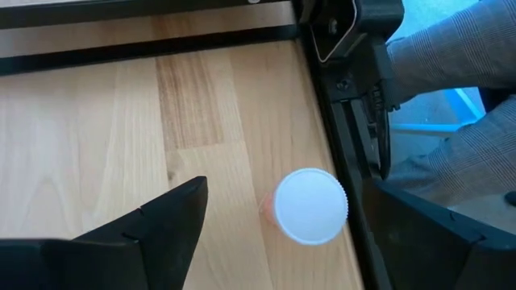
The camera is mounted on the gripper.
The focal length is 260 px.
**What distance is the white cap from the robot's fingertips? A rough figure will do.**
roughly 0.02 m

